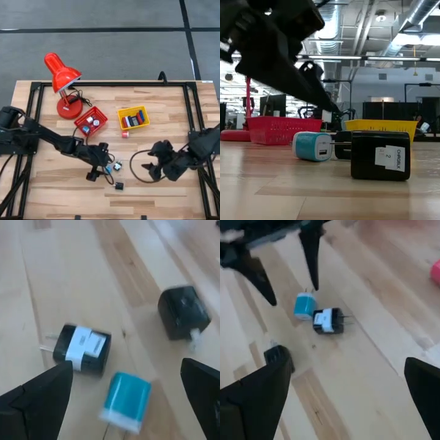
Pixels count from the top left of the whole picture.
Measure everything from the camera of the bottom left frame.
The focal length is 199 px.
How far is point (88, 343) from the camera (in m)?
0.15
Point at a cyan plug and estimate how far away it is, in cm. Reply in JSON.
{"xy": [125, 399], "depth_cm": 13.4}
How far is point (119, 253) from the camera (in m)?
0.24
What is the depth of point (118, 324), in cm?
19.4
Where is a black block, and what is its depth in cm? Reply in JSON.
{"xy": [183, 312], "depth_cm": 16.6}
